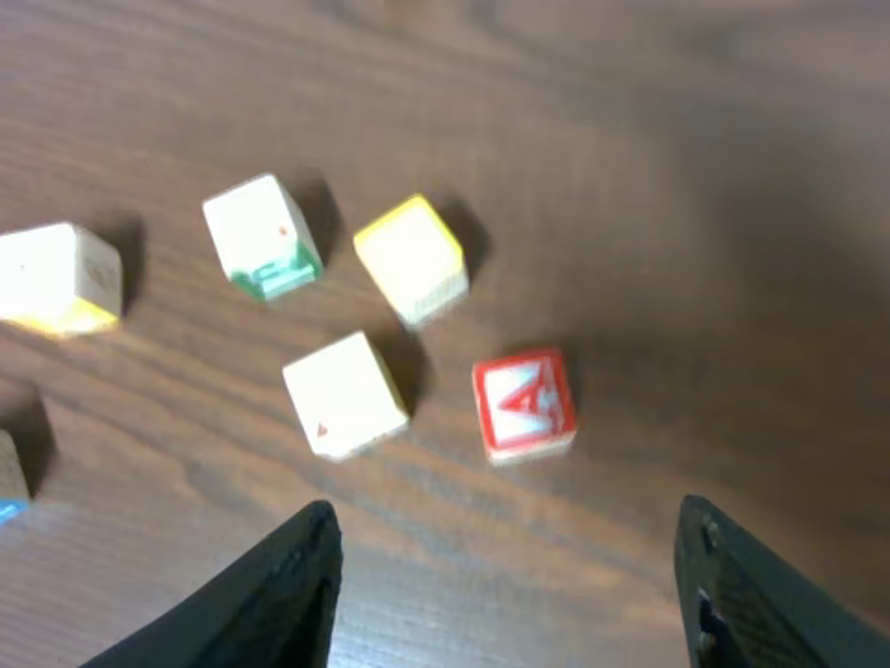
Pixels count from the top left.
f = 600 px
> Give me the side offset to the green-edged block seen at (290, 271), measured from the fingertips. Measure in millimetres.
Left: 81 millimetres
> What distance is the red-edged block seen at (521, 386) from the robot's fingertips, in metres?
0.11 metres
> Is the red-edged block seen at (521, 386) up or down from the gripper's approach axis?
Down
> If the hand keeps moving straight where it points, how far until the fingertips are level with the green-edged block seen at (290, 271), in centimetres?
15 centimetres
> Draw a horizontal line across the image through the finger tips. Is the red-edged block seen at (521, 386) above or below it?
Above
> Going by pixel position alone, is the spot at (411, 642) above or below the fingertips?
Below
